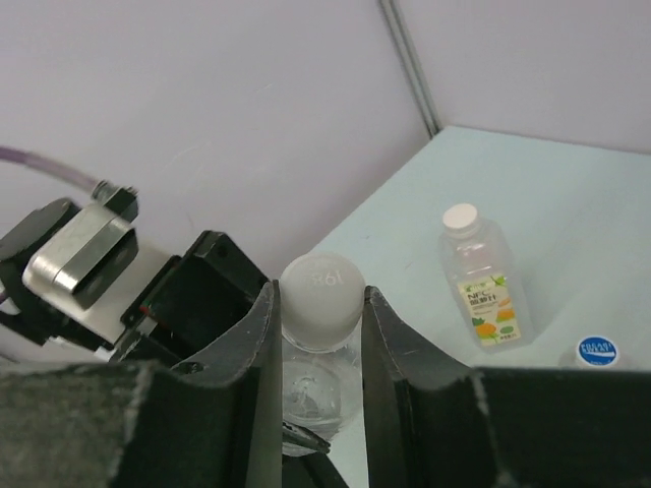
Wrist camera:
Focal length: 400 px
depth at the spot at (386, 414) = 71 mm
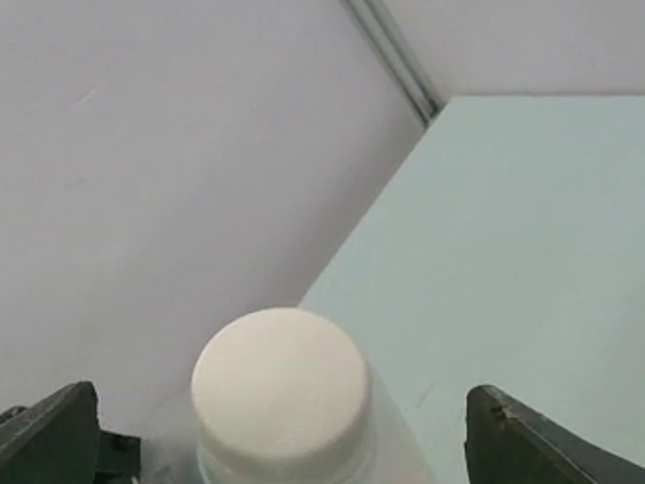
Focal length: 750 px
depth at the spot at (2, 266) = 737 mm
